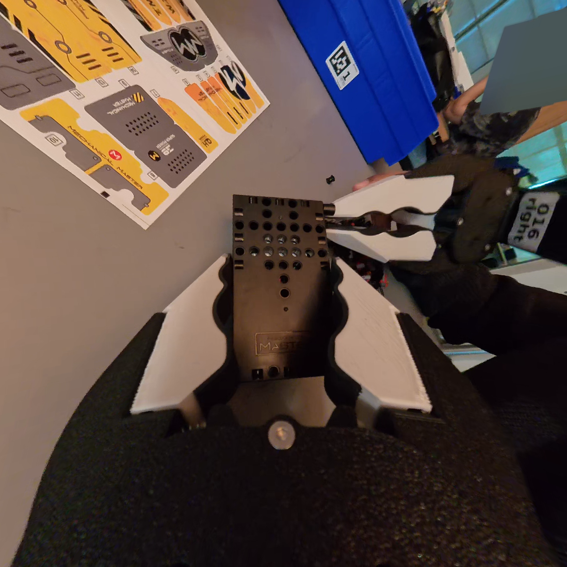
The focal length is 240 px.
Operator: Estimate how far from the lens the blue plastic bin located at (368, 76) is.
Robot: approx. 315 millimetres
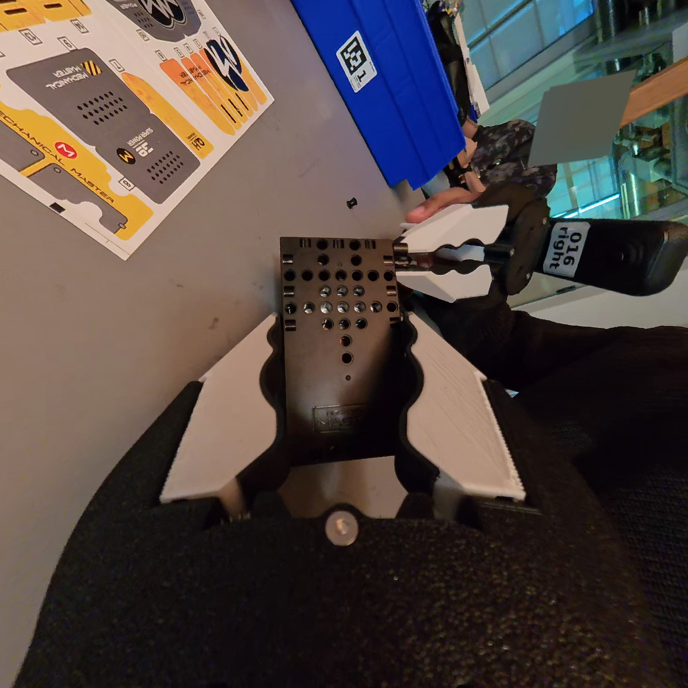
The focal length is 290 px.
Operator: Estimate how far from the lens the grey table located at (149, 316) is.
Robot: approx. 108 millimetres
